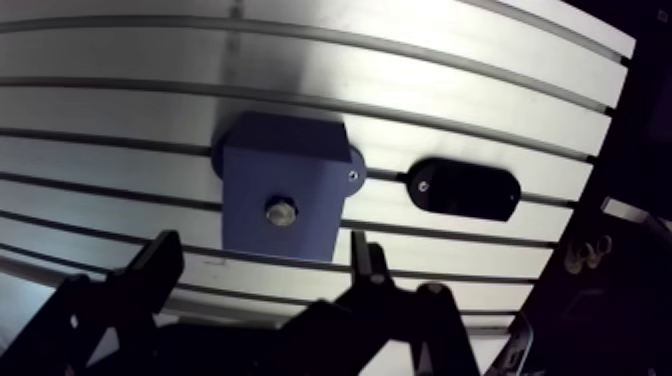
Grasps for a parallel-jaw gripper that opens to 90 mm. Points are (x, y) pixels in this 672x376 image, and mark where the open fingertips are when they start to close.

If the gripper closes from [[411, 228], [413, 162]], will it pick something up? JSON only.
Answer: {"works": false, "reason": "slips"}

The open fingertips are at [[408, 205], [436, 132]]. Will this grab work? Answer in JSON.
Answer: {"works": false, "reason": "slips"}

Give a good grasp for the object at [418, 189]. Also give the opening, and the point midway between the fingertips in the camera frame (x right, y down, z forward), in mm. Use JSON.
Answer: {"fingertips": [[464, 219], [471, 150]], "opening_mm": 65, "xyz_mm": [111, -10, 298]}

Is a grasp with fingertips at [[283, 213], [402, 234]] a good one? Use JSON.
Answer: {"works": false, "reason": "finger_hits_object"}

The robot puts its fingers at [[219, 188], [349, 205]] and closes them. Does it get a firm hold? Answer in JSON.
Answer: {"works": true}

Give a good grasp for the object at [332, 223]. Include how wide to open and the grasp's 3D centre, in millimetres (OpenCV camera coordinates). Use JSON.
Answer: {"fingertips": [[218, 180], [351, 197]], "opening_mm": 90, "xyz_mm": [-31, -6, 253]}

